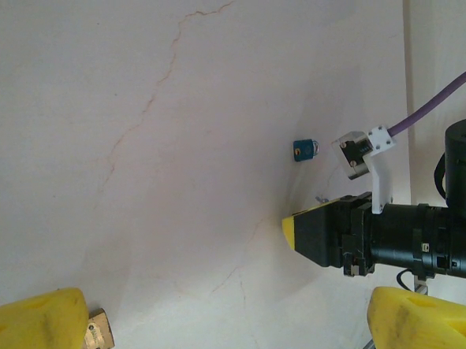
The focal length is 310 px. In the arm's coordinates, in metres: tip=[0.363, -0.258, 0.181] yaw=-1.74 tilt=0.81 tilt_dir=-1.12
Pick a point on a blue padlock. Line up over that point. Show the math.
Blue padlock: pixel (306, 149)
Spot straight below the gripper: (78, 239)
Error right in the image ≈ 0.248 m
Error up in the image ≈ 0.076 m
Image right, in the arm's axes = (cos(yaw), sin(yaw)) = (cos(-1.74), sin(-1.74)) = (-0.168, -0.986)
Image up, in the arm's axes = (-sin(yaw), cos(yaw)) = (0.986, -0.168)
Move = error right · image right + error up · image up = 0.248 · (-0.168, -0.986) + 0.076 · (0.986, -0.168) = (0.033, -0.257) m
Goal = tip + move = (0.363, -0.258) + (0.033, -0.257) = (0.396, -0.515) m
Length of the move = √(0.033² + (-0.257)²) = 0.259 m
Lined up before the move (within 0.02 m)? 0.259 ≥ 0.02, so no
